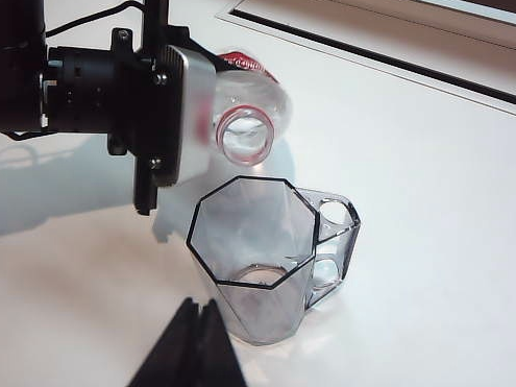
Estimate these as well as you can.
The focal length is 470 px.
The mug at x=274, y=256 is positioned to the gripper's right.
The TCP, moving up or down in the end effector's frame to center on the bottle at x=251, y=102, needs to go 1.9 inches down.
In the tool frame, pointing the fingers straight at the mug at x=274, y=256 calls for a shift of 1.0 inches right and 7.5 inches down.
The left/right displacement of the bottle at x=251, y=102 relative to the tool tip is 0.3 inches right.
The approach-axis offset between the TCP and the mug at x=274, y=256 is 8.0 inches.
